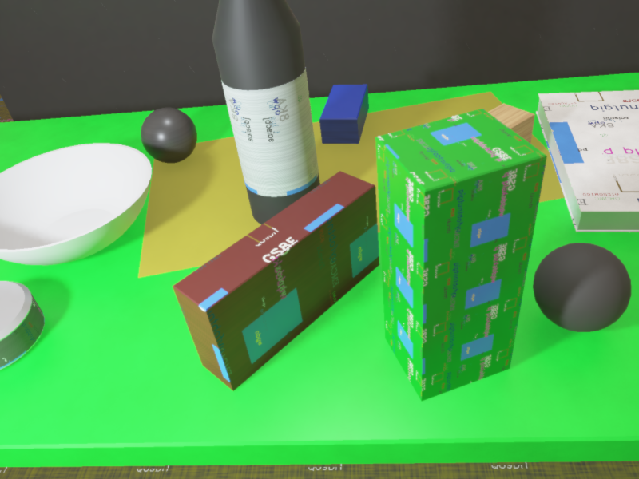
Which lies at a shorter distance from the camera: the surface at [446, 148] or the block at [344, 114]?
(A) the surface at [446, 148] (B) the block at [344, 114]
A
Depth of the box at [455, 245] from the viewer?
(A) 68.3 centimeters (B) 6.5 centimeters (C) 31.1 centimeters (D) 14.2 centimeters
C
Where along the depth axis is the ball at [168, 135], counting from the camera?
(A) 21.6 centimeters (B) 64.6 centimeters (C) 111.7 centimeters (D) 37.4 centimeters
B
What's the range from the camera to the surface at [50, 223]?
(A) 61.2 centimeters (B) 102.7 centimeters
A
So how far away from us is the surface at [312, 207] in this picture?
(A) 15.7 centimeters (B) 26.2 centimeters (C) 43.8 centimeters
C
How far away does the surface at [373, 180] sit from the point where this was shot?
(A) 95.3 centimeters (B) 61.7 centimeters
B
